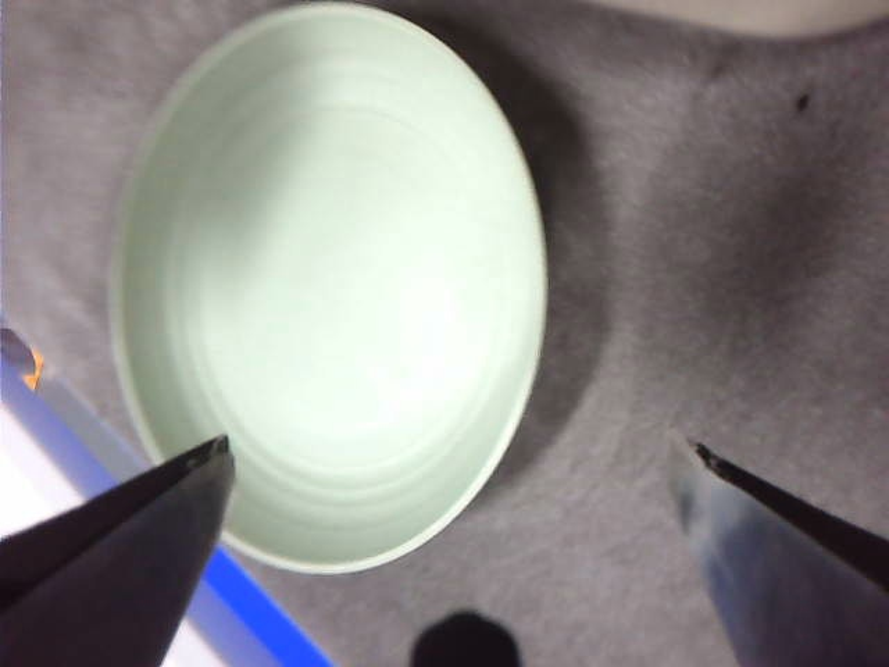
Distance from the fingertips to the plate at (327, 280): 5 inches.
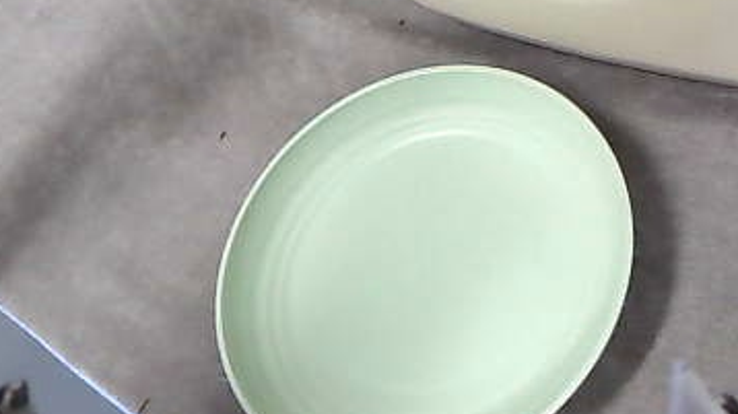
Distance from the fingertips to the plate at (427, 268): 12 inches.
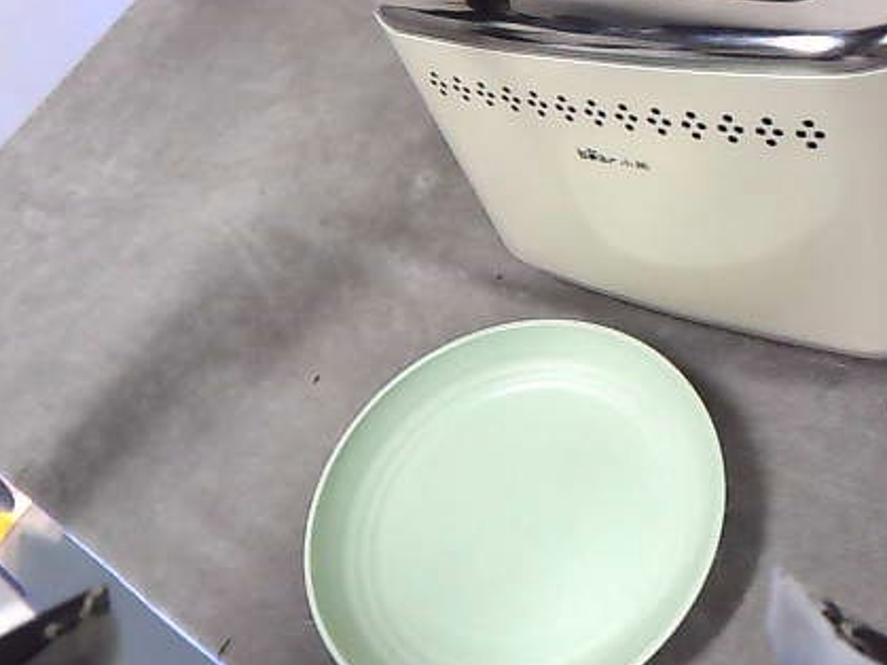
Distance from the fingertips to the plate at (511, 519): 12 inches.
